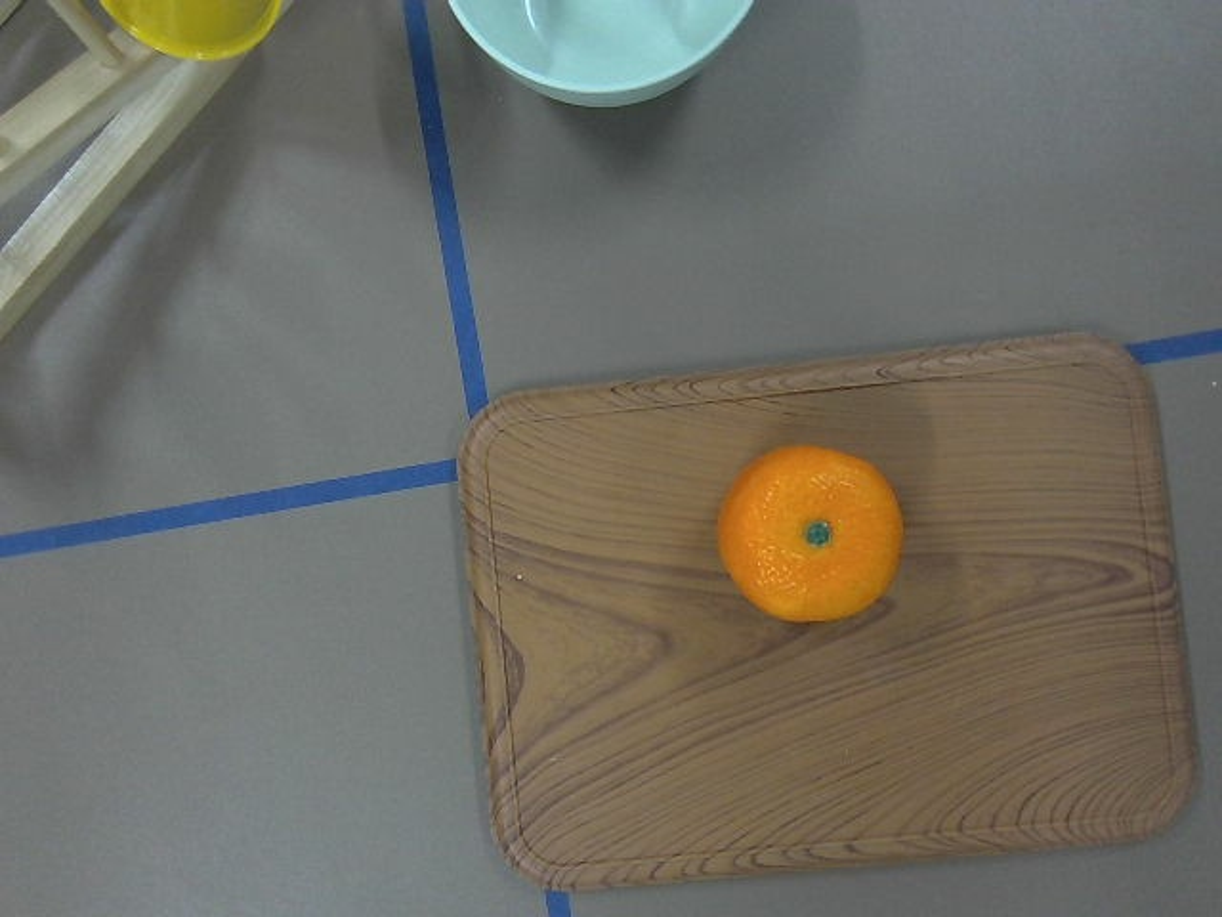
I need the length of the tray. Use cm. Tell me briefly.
29.7 centimeters, roughly.

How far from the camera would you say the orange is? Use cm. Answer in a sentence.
That's 32.9 centimeters.

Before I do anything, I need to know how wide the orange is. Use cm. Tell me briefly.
6.8 centimeters, roughly.

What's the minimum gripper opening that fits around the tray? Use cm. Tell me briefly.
21.0 centimeters or so.

